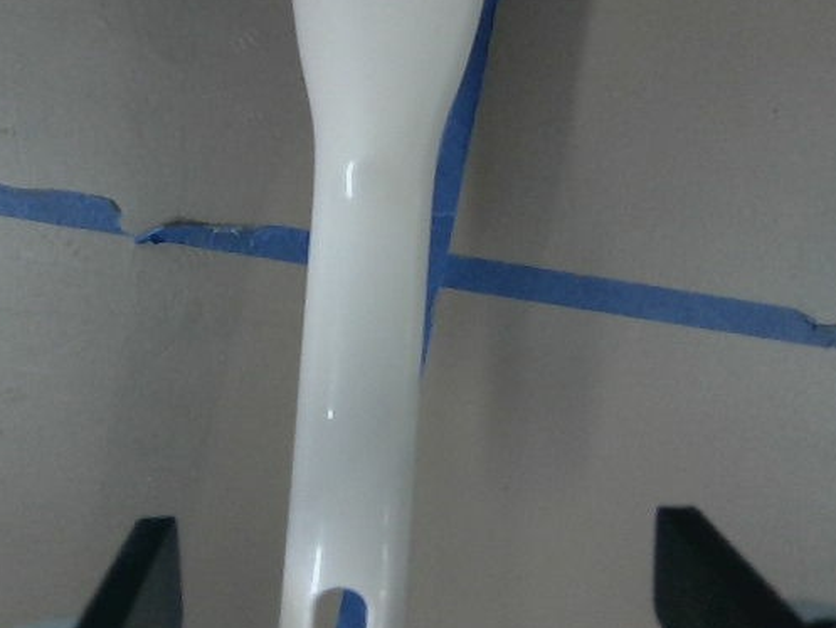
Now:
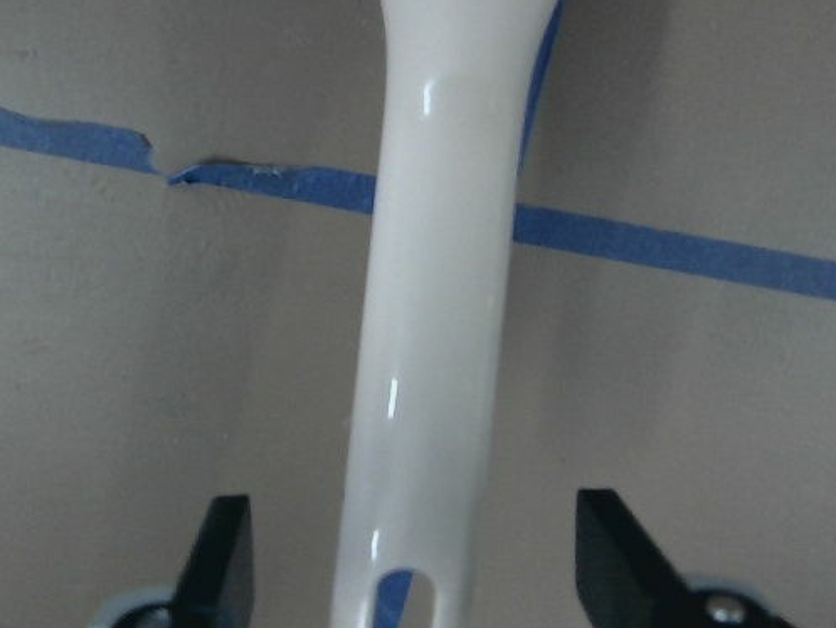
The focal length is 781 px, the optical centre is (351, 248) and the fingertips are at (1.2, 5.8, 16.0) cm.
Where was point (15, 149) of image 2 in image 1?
out of view
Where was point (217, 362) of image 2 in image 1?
[185, 405]
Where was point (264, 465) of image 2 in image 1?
[231, 499]
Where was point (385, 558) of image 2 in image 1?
[322, 579]
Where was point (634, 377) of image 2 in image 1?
[567, 409]
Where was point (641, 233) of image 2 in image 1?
[564, 278]
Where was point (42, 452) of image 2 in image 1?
[24, 493]
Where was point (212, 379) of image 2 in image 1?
[181, 421]
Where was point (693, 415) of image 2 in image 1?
[623, 442]
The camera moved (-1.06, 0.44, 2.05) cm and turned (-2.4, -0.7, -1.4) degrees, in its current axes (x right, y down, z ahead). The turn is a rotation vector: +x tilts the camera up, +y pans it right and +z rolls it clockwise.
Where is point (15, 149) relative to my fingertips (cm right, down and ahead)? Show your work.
In image 1: out of view, so can't triangulate
Depth by eye ≈ 19.0 cm
Right of the camera = (x - centre x) * depth / focal length = (15 - 351) * 19.0 / 781 = -8.2 cm
Down from the camera = (y - centre y) * depth / focal length = (149 - 248) * 19.0 / 781 = -2.4 cm
Offset = (right, down, depth) - fingertips = (-8.2, -2.4, 19.0) - (1.2, 5.8, 16.0) = (-9.4, -8.2, 3.0) cm
Would closing now pinch that exact spot? no
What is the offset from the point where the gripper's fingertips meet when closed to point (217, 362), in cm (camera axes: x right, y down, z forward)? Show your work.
In image 1: (185, 405)
Lens distortion: small
Without the rotation = (185, 405) rotated by (2.4, 0.7, 1.4) degrees = (193, 367)
Shift in x = 193 - 217 = -24 px
Pixels from centre = 193 - 351 = -158 px
Depth = (focal length * move right - pixels from centre * move ahead) / shift = (781 * (-1.06) - (-158) * 2.05) / (-24) = (-827.86 - (-323.9)) / (-24) = -503.96 / (-24) = 21.0 cm
Right of the camera = (x - centre x) * depth / focal length = (217 - 351) * 21.0 / 781 = -3.6 cm
Down from the camera = (y - centre y) * depth / focal length = (362 - 248) * 21.0 / 781 = 3.1 cm
Offset = (right, down, depth) - fingertips = (-3.6, 3.1, 21.0) - (1.2, 5.8, 16.0) = (-4.8, -2.7, 5.0) cm
Would closing now pinch that exact spot? no
